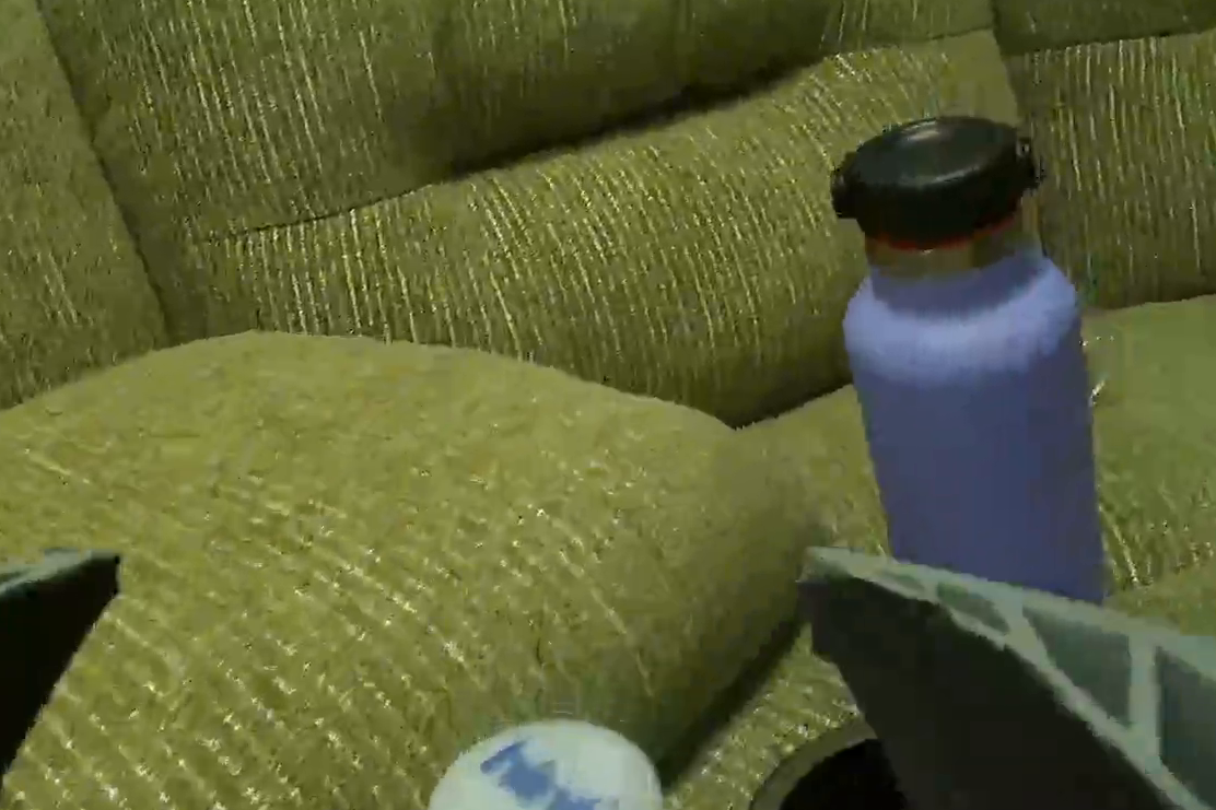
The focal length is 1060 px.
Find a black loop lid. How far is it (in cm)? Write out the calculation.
Location: (934, 183)
Edges: (834, 209), (1034, 154)
Size in pixels = √((1034 − 834)² + (209 − 154)²) = 207 px
Actual size ≈ 5.8 cm
Depth = focal length × actual size / size in pixels = 1060 × 5.8 / 207 = 29.7 cm
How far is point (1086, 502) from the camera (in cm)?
32.8
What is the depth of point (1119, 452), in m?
0.511
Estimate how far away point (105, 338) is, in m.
0.622
